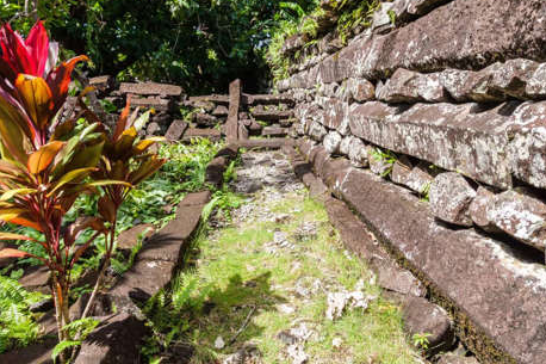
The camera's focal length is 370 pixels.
[request] How wide is the basalt stone block at 441,136 from the gripper's point of view in m? Answer in JSON.
[reply] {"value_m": 0.35}
[request] Which is at a greater distance from the camera, the basalt stone block at 441,136 or the tropical shrub at 43,162? Answer in JSON.
[reply] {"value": "basalt stone block"}
[request] How distant is the basalt stone block at 441,136 from the tropical shrub at 43,162 in m? Answer in JSON.
[reply] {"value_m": 1.98}
[request] Estimate the distance between the camera and the weathered stone block at 500,298. [m] Answer in JSON.
[reply] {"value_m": 1.61}
